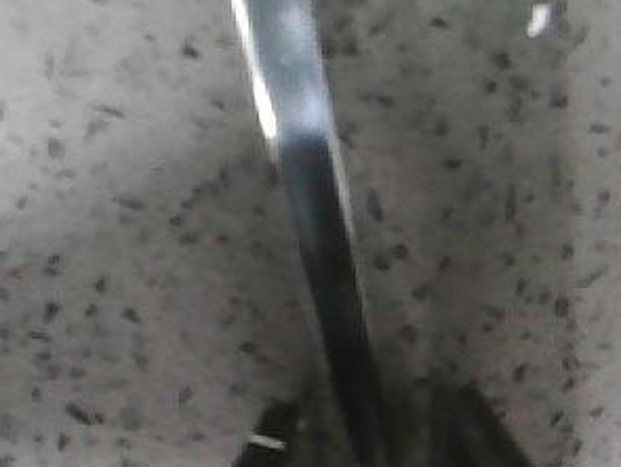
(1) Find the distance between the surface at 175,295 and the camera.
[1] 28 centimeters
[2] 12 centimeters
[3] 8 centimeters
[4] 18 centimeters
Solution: [2] 12 centimeters
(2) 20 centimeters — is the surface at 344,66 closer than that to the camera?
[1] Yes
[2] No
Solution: [1] Yes
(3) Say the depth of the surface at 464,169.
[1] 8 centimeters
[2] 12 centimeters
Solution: [2] 12 centimeters
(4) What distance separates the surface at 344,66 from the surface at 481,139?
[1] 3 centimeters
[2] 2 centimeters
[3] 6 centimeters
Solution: [2] 2 centimeters
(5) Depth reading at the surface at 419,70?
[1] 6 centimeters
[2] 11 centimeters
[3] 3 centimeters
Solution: [2] 11 centimeters
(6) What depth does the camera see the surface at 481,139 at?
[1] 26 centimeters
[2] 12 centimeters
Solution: [2] 12 centimeters
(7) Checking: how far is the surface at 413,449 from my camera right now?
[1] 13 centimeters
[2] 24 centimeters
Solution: [1] 13 centimeters
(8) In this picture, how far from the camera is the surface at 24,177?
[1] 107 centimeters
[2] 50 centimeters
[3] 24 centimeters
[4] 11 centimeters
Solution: [4] 11 centimeters
